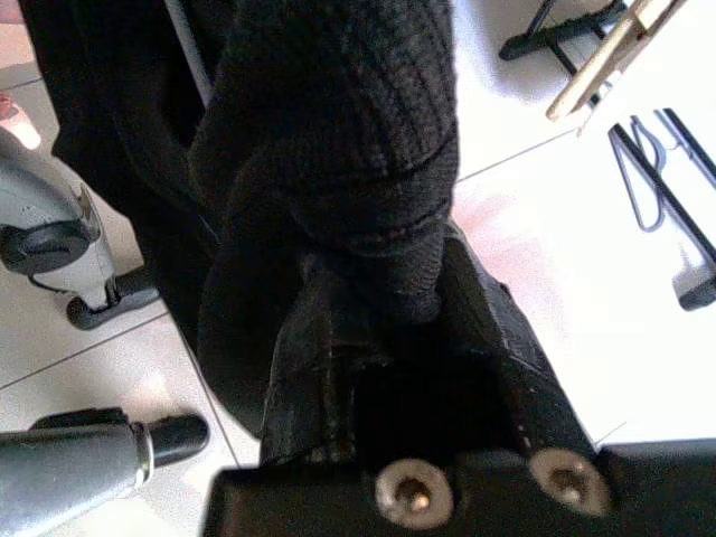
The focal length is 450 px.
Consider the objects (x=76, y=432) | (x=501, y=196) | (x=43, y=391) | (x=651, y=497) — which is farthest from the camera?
(x=501, y=196)

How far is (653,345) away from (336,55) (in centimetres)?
95.2

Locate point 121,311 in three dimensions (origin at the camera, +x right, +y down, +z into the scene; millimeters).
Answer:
(-359, 74, 670)

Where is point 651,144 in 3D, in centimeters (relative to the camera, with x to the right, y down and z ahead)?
(65.2, -26.1, 97.8)

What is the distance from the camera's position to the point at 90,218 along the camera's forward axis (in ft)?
1.47

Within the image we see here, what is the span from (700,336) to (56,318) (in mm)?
1131

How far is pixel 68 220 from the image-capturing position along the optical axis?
41.4cm

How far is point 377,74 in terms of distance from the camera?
2.71 inches

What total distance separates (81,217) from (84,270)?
87mm

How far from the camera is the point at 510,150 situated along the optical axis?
0.96m

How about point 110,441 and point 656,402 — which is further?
point 656,402

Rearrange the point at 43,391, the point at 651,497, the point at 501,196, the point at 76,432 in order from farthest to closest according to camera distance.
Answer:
the point at 501,196 → the point at 43,391 → the point at 76,432 → the point at 651,497

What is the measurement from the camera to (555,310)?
837mm

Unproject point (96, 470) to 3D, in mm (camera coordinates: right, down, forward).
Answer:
(-206, 164, 347)

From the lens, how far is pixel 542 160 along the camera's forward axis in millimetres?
958

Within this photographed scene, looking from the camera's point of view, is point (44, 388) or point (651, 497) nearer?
point (651, 497)

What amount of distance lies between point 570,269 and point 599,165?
0.875 feet

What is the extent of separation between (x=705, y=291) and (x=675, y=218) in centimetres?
16.2

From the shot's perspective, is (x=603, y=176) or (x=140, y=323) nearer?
(x=140, y=323)

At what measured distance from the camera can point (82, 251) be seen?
0.45 metres

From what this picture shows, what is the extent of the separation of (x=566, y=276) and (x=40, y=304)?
0.93 meters

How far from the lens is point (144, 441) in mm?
425

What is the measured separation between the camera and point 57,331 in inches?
27.15
